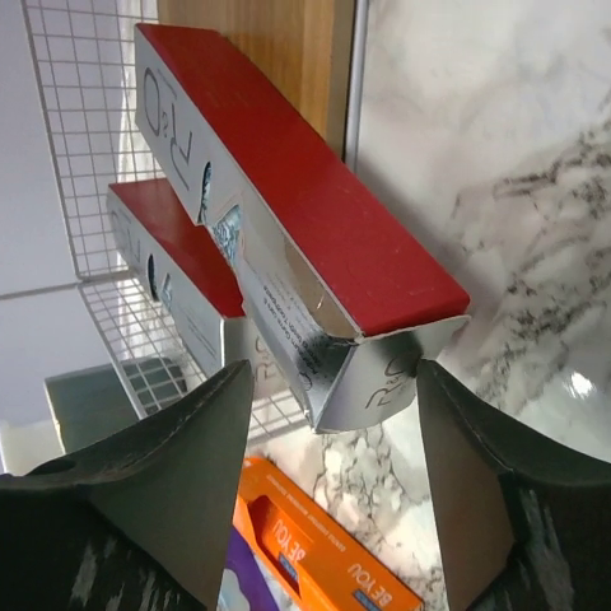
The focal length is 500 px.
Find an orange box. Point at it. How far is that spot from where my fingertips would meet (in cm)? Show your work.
Where the fingertips would meet: pixel (333, 374), depth ≈ 14.9 cm
Orange box: pixel (329, 573), depth ≈ 25.2 cm
Forward = object depth − fingertip depth = 25.2 − 14.9 = 10.3 cm
Right of the fingertips ≈ -0.6 cm
Down from the fingertips ≈ 11.5 cm
Total distance = √(forward² + right² + down²) = √(10.3² + (-0.6)² + 11.5²) = 15.4 cm
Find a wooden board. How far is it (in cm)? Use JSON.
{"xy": [297, 41], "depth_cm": 18.6}
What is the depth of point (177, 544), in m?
0.087
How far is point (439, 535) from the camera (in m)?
0.116
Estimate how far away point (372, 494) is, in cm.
24.6
